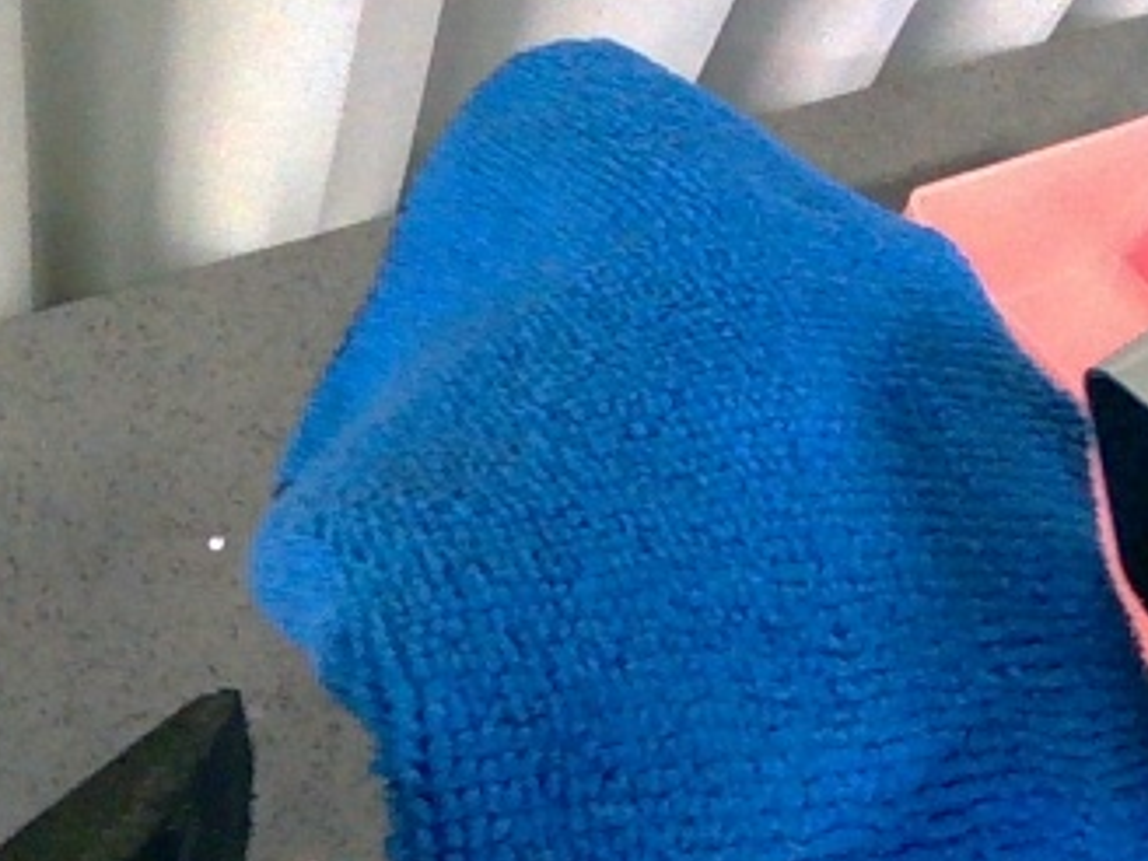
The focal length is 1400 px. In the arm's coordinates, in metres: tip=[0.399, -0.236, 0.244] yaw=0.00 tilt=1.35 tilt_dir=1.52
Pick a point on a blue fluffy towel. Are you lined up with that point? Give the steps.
Blue fluffy towel: at (684, 544)
Where the gripper would land, going straight down: (779, 789)
Offset right in the image ~ -0.008 m
Offset up in the image ~ 0.020 m
Image right, in the arm's axes = (cos(yaw), sin(yaw)) = (cos(0.00), sin(0.00)) = (1.000, 0.000)
Image up, in the arm's axes = (-sin(yaw), cos(yaw)) = (0.000, 1.000)
Move = offset right * image right + offset up * image up = -0.008 * (1.000, 0.000) + 0.020 * (0.000, 1.000) = (-0.008, 0.020) m
Goal = tip + move = (0.399, -0.236) + (-0.008, 0.020) = (0.391, -0.216) m
Length of the move = sqrt((-0.008)**2 + 0.020**2) = 0.022 m
Lined up (within 0.02 m)? 0.022 >= 0.02, so no
